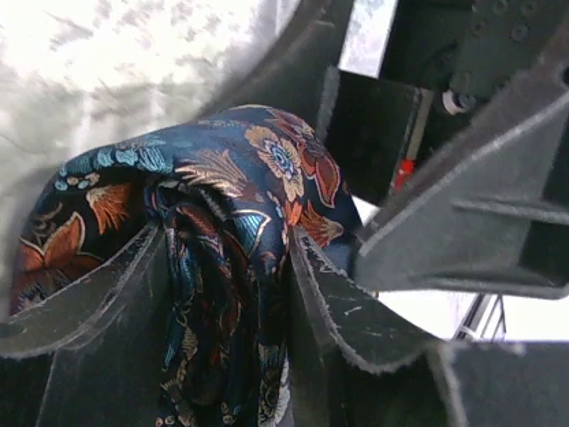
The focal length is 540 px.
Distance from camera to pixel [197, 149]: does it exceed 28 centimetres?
No.
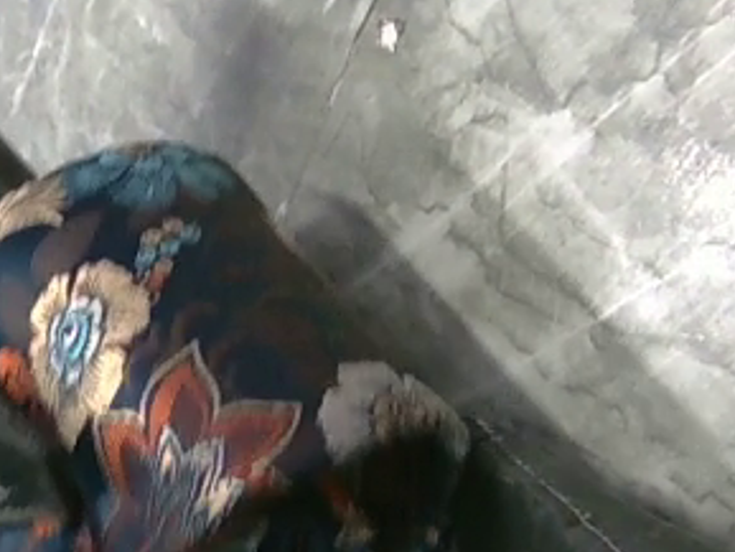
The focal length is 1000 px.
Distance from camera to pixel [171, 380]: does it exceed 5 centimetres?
Yes.
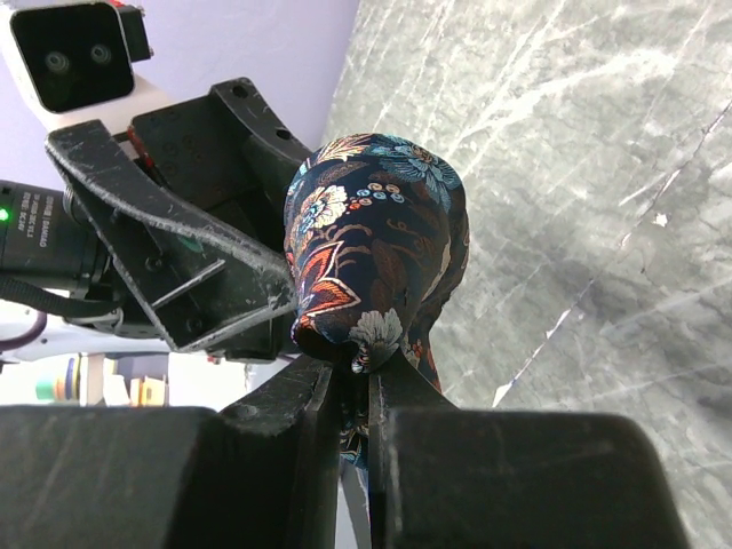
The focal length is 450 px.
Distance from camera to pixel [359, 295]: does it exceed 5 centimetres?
Yes.
